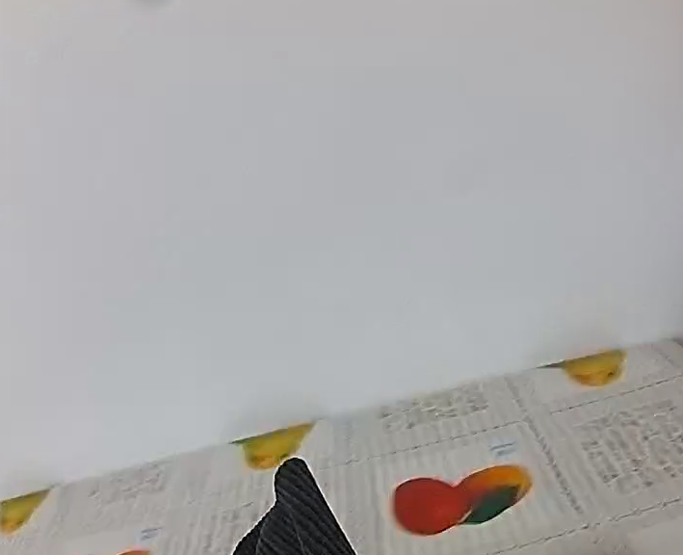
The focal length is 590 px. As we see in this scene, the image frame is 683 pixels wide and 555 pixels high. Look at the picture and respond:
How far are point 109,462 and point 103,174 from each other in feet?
0.782

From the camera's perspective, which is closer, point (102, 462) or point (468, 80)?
point (468, 80)

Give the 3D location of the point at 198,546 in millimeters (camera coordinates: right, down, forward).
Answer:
(-93, 166, 343)

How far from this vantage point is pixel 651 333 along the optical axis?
42.7 cm

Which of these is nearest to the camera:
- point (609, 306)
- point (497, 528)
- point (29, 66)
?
point (497, 528)

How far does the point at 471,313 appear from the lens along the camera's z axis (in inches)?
16.72

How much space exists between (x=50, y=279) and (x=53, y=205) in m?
0.057

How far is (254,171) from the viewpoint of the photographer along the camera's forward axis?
1.287ft

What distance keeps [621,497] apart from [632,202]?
21.7 centimetres

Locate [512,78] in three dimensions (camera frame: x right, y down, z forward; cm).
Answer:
(10.7, -13.7, 37.0)

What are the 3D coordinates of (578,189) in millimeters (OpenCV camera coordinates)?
(161, -69, 394)

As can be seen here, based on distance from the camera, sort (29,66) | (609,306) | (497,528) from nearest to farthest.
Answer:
(497,528) → (29,66) → (609,306)

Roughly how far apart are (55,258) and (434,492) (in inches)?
12.26

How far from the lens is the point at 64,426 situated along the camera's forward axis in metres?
0.451

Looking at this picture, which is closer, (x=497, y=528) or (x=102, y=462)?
(x=497, y=528)

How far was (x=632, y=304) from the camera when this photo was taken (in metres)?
0.420

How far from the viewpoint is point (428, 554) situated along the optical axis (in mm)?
280

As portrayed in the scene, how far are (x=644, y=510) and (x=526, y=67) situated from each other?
0.917 feet

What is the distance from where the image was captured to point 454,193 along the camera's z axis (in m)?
0.397

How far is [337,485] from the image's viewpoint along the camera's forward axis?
0.362 meters

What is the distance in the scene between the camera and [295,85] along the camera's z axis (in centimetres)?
37.3

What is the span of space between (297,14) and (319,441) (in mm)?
295
